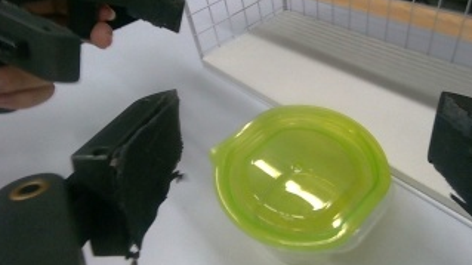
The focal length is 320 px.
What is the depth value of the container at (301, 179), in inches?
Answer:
7.8in
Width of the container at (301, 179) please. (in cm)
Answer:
10.0cm
